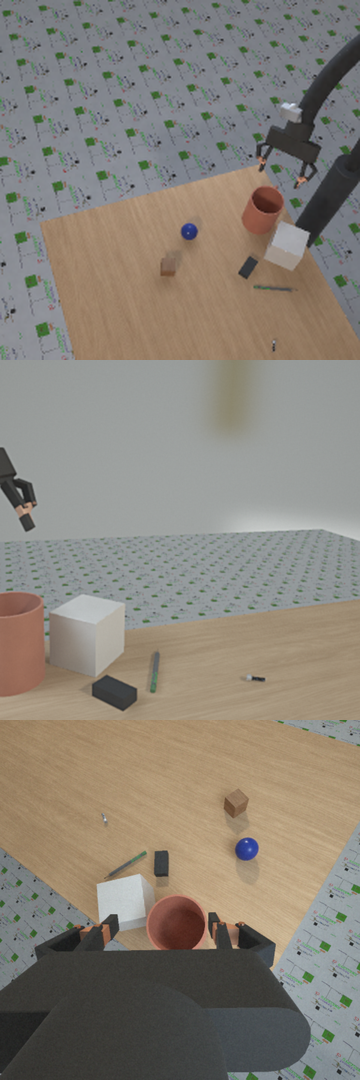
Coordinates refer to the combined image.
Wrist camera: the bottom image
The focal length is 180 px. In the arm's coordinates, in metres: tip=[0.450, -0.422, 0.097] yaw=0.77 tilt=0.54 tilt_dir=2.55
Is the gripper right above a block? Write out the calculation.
Block: pixel (161, 863)
Going straight down, the gripper lands at: (185, 933)
Offset right in the image ≈ -0.043 m
Offset up in the image ≈ 0.141 m
Image right, in the arm's axes = (cos(yaw), sin(yaw)) = (cos(0.77), sin(0.77)) = (0.718, 0.696)
Image up, in the arm's axes = (-sin(yaw), cos(yaw)) = (-0.696, 0.718)
Move = offset right × image right + offset up × image up = -0.043 × (0.718, 0.696) + 0.141 × (-0.696, 0.718) = (-0.129, 0.071) m
Goal = tip + move = (0.450, -0.422) + (-0.129, 0.071) = (0.321, -0.351) m
Distance to move = √((-0.129)² + 0.071²) = 0.147 m
Lined up (within 0.02 m)? 0.147 ≥ 0.02, so no
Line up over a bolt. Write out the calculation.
Bolt: pixel (104, 819)
Going straight down, the gripper lands at: (185, 933)
Offset right in the image ≈ -0.180 m
Offset up in the image ≈ 0.269 m
Image right, in the arm's axes = (cos(yaw), sin(yaw)) = (cos(0.77), sin(0.77)) = (0.718, 0.696)
Image up, in the arm's axes = (-sin(yaw), cos(yaw)) = (-0.696, 0.718)
Move = offset right × image right + offset up × image up = -0.180 × (0.718, 0.696) + 0.269 × (-0.696, 0.718) = (-0.316, 0.068) m
Goal = tip + move = (0.450, -0.422) + (-0.316, 0.068) = (0.134, -0.354) m
Distance to move = √((-0.316)² + 0.068²) = 0.323 m
Already lined up (within 0.02 m)? 0.323 ≥ 0.02, so no
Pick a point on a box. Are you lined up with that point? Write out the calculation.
Box: pixel (126, 900)
Going straight down, the gripper lands at: (185, 933)
Offset right in the image ≈ -0.086 m
Offset up in the image ≈ 0.051 m
Image right, in the arm's axes = (cos(yaw), sin(yaw)) = (cos(0.77), sin(0.77)) = (0.718, 0.696)
Image up, in the arm's axes = (-sin(yaw), cos(yaw)) = (-0.696, 0.718)
Move = offset right × image right + offset up × image up = -0.086 × (0.718, 0.696) + 0.051 × (-0.696, 0.718) = (-0.097, -0.023) m
Goal = tip + move = (0.450, -0.422) + (-0.097, -0.023) = (0.353, -0.445) m
Distance to move = √((-0.097)² + (-0.023)²) = 0.100 m
Lined up (within 0.02 m)? 0.100 ≥ 0.02, so no
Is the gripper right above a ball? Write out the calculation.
Ball: pixel (246, 849)
Going straight down, the gripper lands at: (185, 933)
Offset right in the image ≈ 0.118 m
Offset up in the image ≈ 0.145 m
Image right, in the arm's axes = (cos(yaw), sin(yaw)) = (cos(0.77), sin(0.77)) = (0.718, 0.696)
Image up, in the arm's axes = (-sin(yaw), cos(yaw)) = (-0.696, 0.718)
Move = offset right × image right + offset up × image up = 0.118 × (0.718, 0.696) + 0.145 × (-0.696, 0.718) = (-0.016, 0.186) m
Goal = tip + move = (0.450, -0.422) + (-0.016, 0.186) = (0.434, -0.236) m
Distance to move = √((-0.016)² + 0.186²) = 0.187 m
Lined up (within 0.02 m)? 0.187 ≥ 0.02, so no
